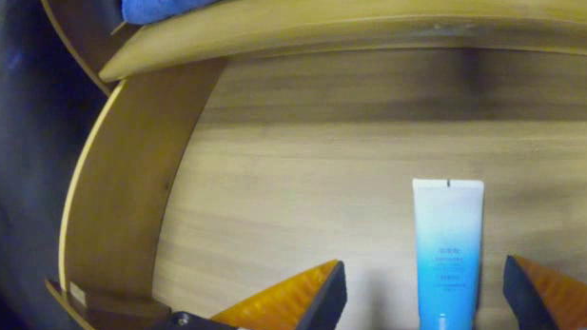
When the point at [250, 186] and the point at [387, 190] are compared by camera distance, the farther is the point at [250, 186].
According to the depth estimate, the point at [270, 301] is 0.114 m from the camera.
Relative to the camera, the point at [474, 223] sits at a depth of 0.142 m.
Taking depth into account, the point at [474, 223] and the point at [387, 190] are 0.065 m apart.
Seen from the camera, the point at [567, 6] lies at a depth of 0.094 m.
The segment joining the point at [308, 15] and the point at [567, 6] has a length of 0.143 m.
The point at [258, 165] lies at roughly 0.245 m from the camera.
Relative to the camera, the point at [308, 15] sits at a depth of 0.153 m.
